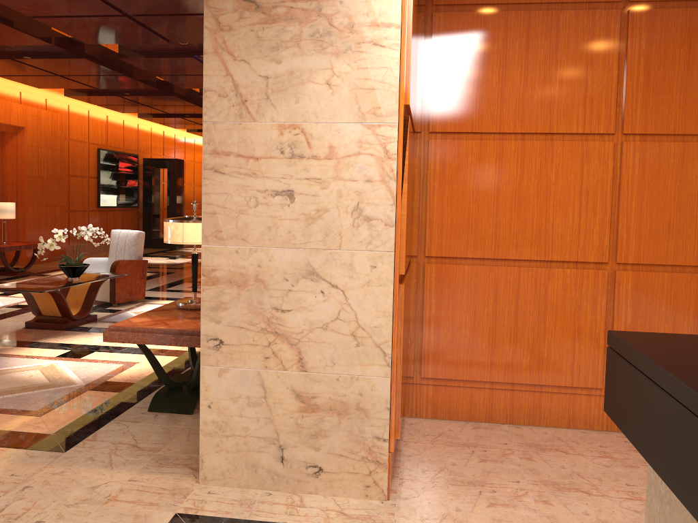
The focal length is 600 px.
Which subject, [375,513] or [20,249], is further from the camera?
[20,249]

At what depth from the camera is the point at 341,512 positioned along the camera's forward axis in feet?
9.12

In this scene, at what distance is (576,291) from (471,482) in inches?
55.2

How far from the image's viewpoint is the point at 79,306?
6.84 m

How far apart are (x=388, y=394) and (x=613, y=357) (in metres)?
1.65

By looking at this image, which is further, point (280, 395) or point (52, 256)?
point (52, 256)

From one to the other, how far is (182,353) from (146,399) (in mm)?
1277

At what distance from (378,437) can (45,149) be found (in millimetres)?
11866

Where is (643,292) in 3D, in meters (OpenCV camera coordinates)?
(1.83, 0.34, 3.75)

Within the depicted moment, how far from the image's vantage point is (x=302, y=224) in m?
2.87

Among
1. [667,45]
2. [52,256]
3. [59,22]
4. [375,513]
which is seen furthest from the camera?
[52,256]

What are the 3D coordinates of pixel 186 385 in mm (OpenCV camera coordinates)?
(-1153, 1053, 4283)

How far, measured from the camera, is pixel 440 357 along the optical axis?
12.9ft

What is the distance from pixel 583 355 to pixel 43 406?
3577mm

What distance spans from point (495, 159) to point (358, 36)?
4.69 ft

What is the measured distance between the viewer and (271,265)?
9.53 feet

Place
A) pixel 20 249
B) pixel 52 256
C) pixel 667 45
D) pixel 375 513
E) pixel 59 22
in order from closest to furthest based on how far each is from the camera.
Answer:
pixel 375 513
pixel 667 45
pixel 59 22
pixel 20 249
pixel 52 256

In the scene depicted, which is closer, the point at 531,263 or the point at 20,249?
the point at 531,263

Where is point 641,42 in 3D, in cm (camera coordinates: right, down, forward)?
(178, -119, 367)

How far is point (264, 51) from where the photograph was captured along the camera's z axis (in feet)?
9.36

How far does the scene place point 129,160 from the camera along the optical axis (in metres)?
16.2

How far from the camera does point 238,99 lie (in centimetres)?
288

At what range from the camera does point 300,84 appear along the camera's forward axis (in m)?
2.84
